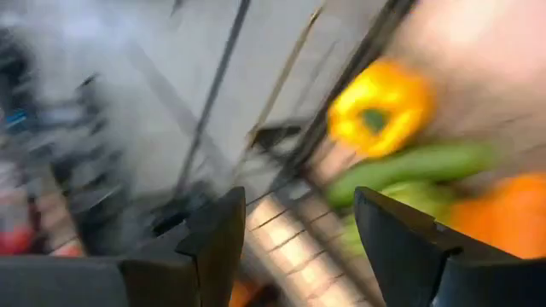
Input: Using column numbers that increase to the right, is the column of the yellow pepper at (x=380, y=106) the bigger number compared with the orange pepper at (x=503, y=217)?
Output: no
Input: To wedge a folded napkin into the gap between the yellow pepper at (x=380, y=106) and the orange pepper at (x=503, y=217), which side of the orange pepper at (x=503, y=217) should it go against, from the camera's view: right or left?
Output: left
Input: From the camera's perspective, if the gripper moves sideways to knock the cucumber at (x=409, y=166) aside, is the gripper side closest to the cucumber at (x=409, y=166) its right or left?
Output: right
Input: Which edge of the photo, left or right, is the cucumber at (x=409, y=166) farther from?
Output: left
